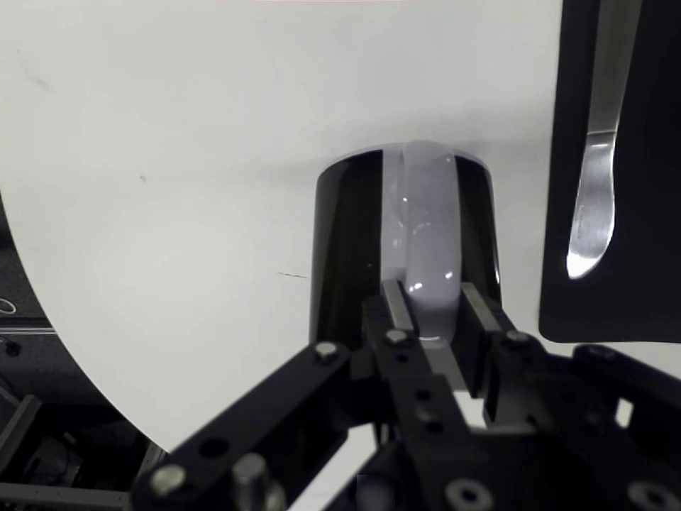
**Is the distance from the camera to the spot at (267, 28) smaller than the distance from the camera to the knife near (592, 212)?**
Yes

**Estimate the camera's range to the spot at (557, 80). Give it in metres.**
Around 0.23 m

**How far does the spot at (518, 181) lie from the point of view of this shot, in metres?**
Around 0.27 m

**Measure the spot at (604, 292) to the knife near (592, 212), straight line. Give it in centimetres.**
Around 7 cm

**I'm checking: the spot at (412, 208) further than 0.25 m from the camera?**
No

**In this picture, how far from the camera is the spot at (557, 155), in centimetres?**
Around 26 cm

